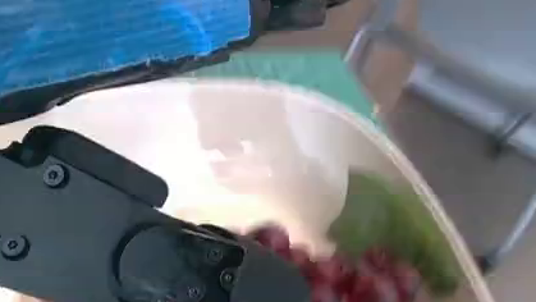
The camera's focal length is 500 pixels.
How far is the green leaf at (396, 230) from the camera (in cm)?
27.5
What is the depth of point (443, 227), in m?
0.26
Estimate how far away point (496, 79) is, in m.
1.04
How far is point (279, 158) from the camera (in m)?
0.31
